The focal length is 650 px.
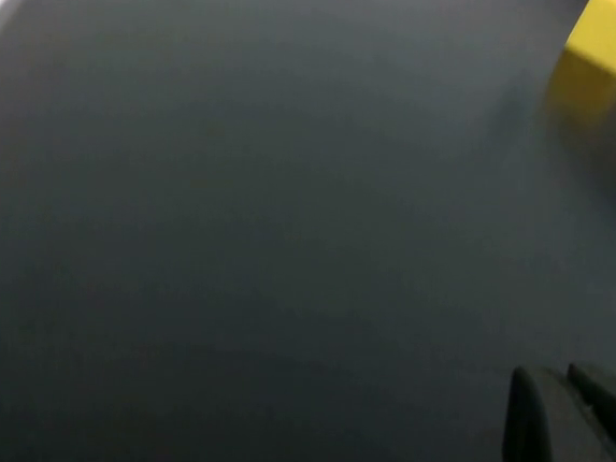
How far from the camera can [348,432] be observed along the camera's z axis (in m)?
0.198

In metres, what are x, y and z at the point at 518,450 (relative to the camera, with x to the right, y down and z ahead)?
(0.034, 0.036, 0.105)

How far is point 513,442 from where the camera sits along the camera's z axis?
110 millimetres

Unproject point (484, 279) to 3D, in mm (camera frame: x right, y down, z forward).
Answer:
(68, 19, 250)

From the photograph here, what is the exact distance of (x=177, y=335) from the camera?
0.214 metres

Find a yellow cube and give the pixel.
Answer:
(611, 26)

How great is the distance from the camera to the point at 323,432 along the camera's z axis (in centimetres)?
19.7

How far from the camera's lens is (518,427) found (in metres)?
0.106

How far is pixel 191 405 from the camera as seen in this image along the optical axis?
19.8 cm

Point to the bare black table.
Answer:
[237,251]

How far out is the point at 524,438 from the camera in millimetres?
102

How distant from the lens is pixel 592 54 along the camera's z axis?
387mm
